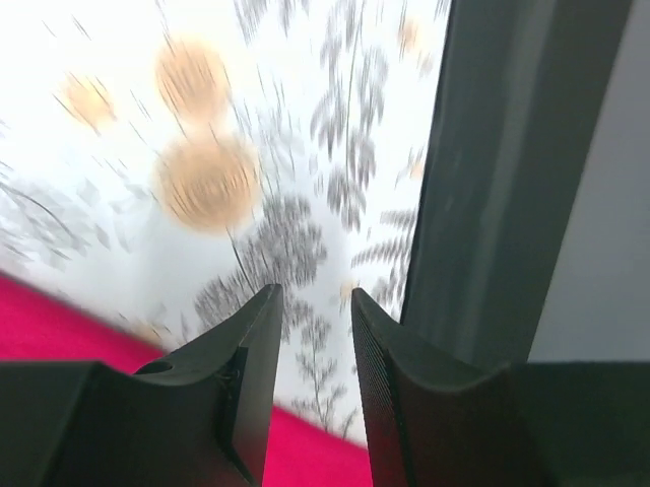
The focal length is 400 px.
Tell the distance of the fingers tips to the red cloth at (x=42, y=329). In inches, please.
4.4
